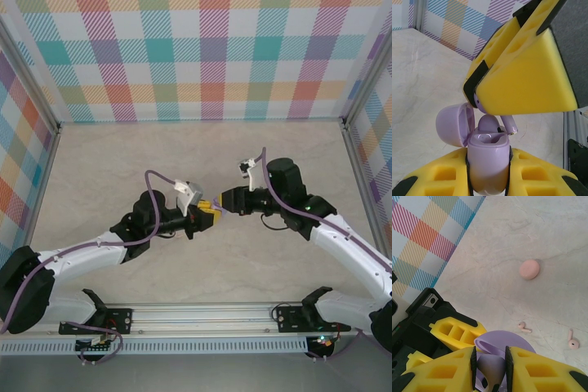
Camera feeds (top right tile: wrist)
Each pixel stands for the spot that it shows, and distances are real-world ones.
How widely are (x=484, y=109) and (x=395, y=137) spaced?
0.29m

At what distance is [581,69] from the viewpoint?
0.06 meters

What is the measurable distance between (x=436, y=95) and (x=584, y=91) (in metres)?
0.40

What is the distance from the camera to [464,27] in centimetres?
67.7

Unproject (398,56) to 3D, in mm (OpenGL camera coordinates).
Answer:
(-283, 129, -490)

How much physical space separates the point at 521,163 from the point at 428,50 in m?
0.60

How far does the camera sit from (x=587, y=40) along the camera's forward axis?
0.210 ft

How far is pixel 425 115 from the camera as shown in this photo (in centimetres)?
35.8

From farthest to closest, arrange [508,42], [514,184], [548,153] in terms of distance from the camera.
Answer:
[548,153] → [508,42] → [514,184]

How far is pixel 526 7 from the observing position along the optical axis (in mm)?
110

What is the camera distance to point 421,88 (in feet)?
1.38

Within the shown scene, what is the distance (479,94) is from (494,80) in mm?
11

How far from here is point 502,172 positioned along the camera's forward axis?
0.225ft

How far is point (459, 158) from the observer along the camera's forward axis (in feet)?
0.24

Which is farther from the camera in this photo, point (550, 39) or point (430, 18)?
point (430, 18)

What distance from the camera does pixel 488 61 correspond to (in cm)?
9.5

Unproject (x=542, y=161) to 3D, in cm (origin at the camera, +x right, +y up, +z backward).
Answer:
(2.3, -2.8, -7.1)

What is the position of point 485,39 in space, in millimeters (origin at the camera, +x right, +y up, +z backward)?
(-18, 242, -667)

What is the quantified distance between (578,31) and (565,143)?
0.47 m

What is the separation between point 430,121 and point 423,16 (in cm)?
57.6

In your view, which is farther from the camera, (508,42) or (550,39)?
(508,42)

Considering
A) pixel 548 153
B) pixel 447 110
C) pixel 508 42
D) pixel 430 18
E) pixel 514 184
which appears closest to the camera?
pixel 514 184

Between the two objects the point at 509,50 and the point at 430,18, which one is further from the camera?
the point at 430,18
